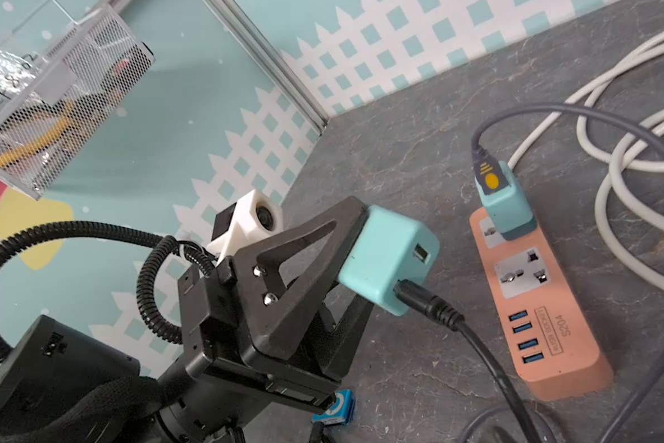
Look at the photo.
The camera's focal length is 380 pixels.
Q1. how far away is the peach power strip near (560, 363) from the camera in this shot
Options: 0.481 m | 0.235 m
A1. 0.235 m

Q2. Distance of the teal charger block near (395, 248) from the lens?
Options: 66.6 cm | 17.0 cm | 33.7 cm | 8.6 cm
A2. 17.0 cm

